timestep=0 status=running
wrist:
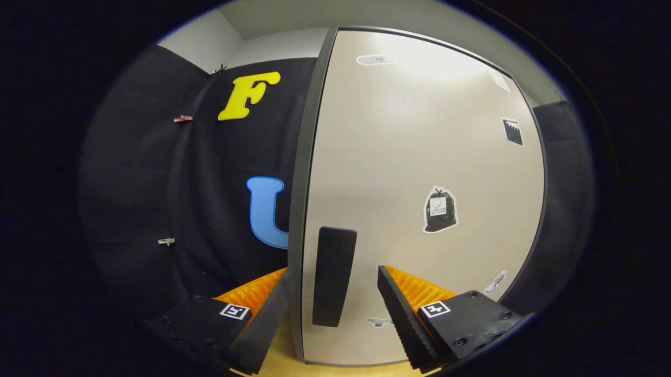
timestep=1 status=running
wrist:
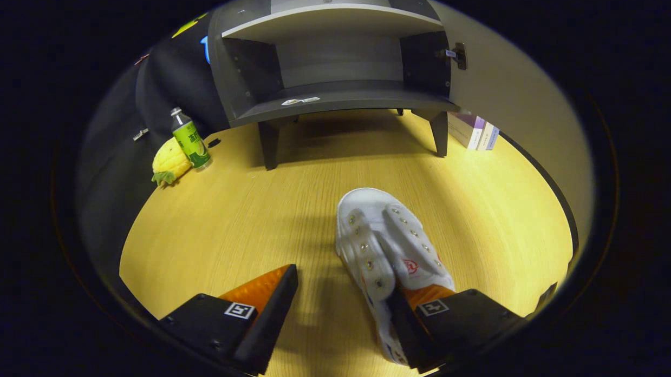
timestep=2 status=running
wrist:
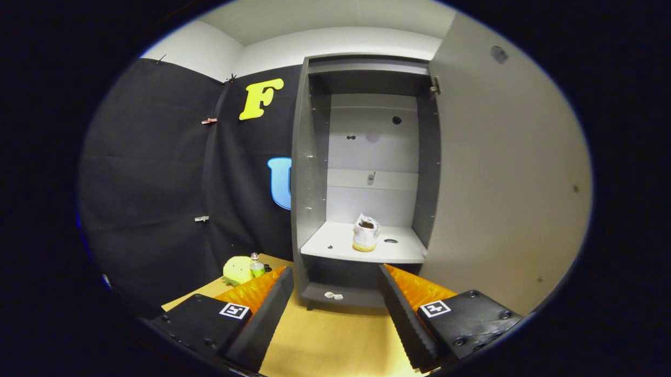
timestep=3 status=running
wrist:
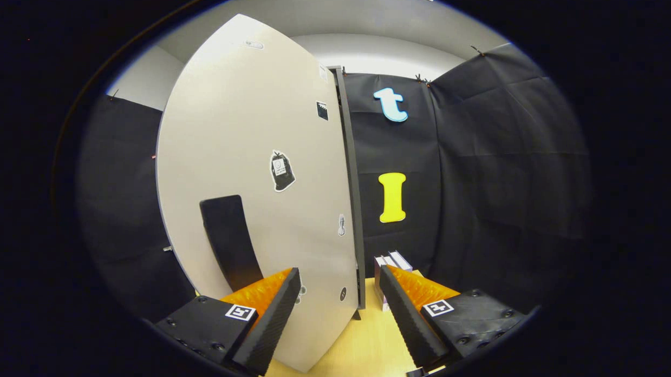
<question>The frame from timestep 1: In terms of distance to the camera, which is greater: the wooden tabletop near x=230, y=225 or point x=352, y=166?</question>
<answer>Point x=352, y=166.</answer>
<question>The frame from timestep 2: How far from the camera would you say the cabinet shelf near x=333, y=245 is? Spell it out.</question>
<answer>Fifty centimetres.</answer>
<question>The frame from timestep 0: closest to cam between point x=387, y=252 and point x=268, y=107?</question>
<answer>Point x=387, y=252.</answer>
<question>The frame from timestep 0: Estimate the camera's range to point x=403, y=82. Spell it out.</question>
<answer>Sixteen centimetres.</answer>
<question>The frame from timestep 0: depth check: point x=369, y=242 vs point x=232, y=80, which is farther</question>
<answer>Point x=232, y=80.</answer>
